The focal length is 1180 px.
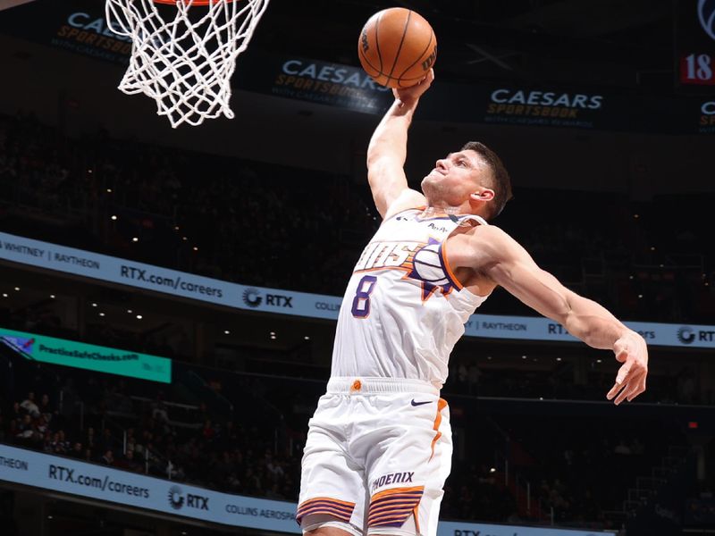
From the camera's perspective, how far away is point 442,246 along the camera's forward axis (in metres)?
4.31

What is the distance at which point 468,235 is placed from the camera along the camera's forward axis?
4.34 m

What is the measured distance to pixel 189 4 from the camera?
22.2ft

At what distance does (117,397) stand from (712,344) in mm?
11056

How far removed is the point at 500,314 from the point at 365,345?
18612 mm

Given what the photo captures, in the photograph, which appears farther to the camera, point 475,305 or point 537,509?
point 537,509

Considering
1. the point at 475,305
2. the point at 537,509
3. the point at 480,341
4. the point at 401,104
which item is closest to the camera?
the point at 475,305

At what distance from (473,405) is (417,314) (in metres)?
17.8

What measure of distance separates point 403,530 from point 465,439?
62.9ft

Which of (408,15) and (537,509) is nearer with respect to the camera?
(408,15)

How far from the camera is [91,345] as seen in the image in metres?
18.7

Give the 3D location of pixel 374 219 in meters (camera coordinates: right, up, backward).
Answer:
(0.33, 0.98, -23.58)

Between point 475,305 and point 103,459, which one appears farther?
point 103,459

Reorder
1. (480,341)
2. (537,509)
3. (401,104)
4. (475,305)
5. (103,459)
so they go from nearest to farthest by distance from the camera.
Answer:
(475,305)
(401,104)
(103,459)
(537,509)
(480,341)

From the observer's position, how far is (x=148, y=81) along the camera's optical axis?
6.76m

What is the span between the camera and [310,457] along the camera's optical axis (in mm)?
4199

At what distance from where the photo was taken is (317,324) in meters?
23.8

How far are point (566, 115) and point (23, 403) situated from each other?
12.5 metres

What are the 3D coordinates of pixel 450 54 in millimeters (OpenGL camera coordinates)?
(2079, 4810, -26406)

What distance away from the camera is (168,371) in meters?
19.4

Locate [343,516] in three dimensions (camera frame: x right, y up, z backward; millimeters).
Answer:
(-48, -861, -4066)

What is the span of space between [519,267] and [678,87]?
15936 millimetres

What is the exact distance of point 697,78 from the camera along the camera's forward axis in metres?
19.0
